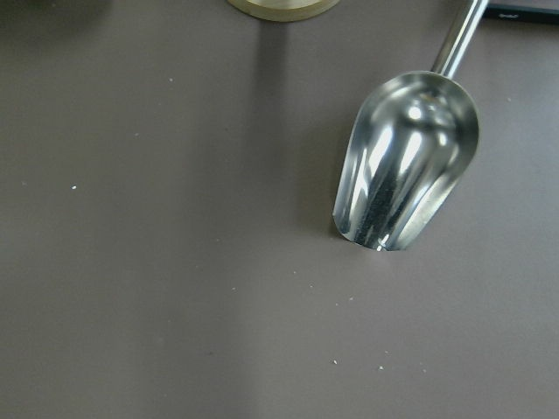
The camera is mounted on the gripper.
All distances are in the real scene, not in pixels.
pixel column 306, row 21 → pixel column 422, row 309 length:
0.275 meters
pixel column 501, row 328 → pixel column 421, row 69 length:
0.240 meters
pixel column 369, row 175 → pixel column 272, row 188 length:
0.084 meters
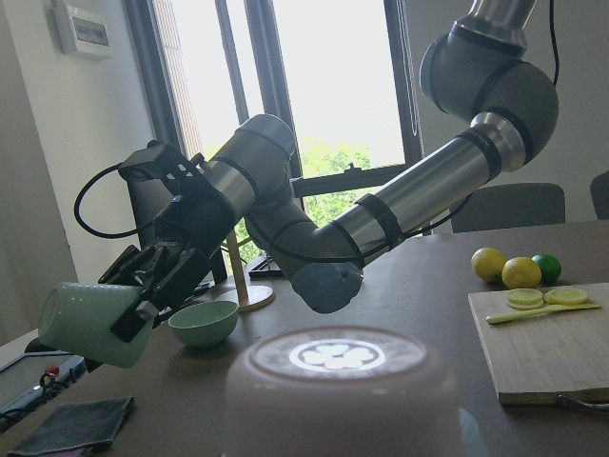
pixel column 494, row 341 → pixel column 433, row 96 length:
0.359 meters
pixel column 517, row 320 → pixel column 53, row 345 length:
0.626 meters
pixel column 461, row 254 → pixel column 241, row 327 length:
0.583 meters
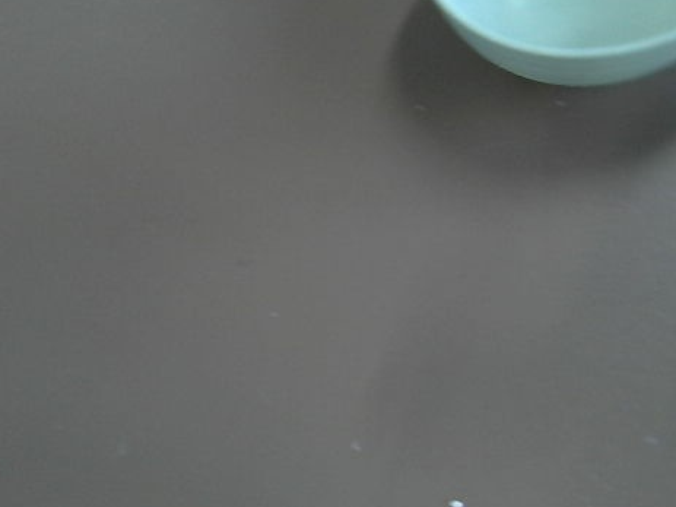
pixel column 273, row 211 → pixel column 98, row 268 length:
0.090 meters
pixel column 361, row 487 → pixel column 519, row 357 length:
0.077 meters
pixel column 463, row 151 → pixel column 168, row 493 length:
0.186 meters
